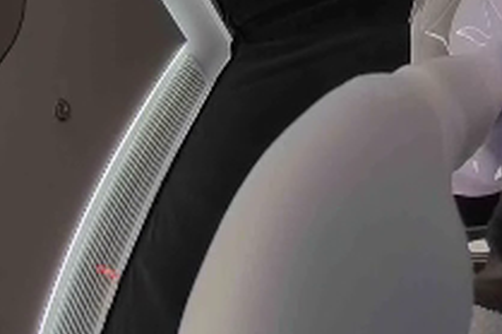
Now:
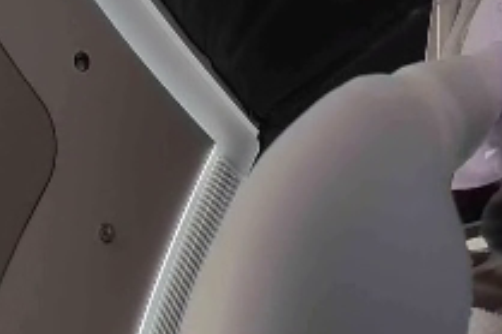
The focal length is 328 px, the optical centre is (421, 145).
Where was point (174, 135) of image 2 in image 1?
[145, 24]
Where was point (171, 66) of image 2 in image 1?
out of view
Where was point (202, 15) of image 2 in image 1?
out of view
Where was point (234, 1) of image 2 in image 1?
out of view
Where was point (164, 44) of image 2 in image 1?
out of view
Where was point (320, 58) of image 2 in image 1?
out of view
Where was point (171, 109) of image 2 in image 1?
out of view
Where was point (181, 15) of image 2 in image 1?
out of view
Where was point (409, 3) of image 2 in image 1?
out of view
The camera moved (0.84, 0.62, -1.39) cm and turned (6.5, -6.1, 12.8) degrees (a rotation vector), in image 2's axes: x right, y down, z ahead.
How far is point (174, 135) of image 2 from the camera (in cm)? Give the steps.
Match in image 1: (145, 24)
Lens distortion: too large to triangulate
Estimated depth ≈ 122.6 cm
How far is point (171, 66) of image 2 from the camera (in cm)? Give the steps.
Match in image 1: out of view, so can't triangulate
Estimated depth ≈ 123.9 cm
